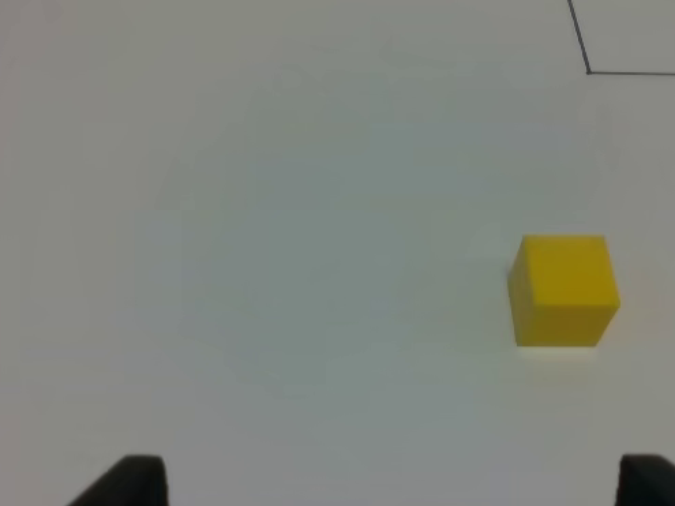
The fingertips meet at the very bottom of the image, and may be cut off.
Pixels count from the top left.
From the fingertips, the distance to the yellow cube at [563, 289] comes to 258mm.
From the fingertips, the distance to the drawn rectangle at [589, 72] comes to 439mm.
